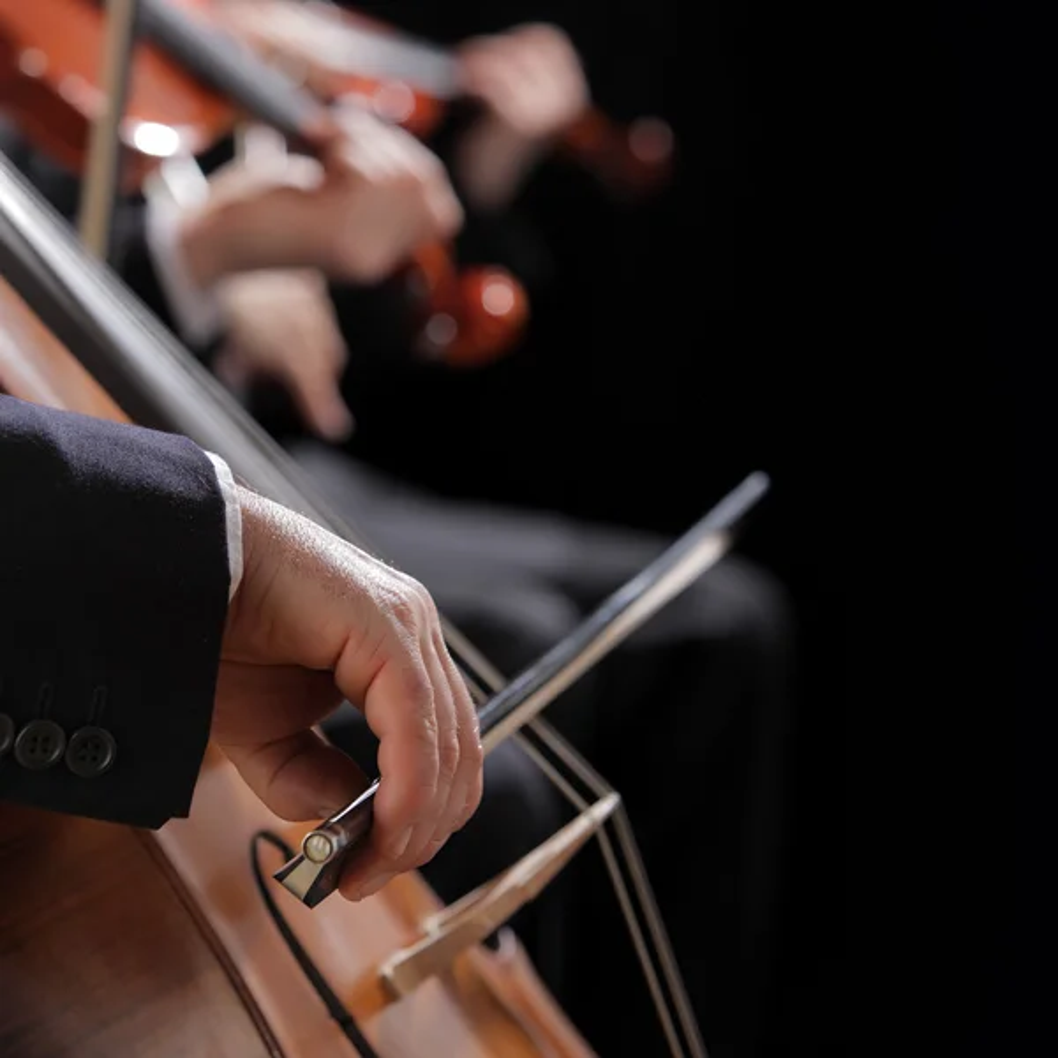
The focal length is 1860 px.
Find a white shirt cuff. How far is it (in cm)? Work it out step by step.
Position in the image: (177, 274)
Edges: (150, 194), (205, 344)
Apparent span = sqrt((205 - 150)^2 + (344 - 194)^2) = 160 px
Actual span: about 7.5 cm
Distance from the camera = focal length * actual span / apparent span = 1860 * 7.5 / 160 = 87.2 cm
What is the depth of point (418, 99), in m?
1.12
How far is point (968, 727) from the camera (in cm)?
109.8
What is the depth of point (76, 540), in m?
0.39
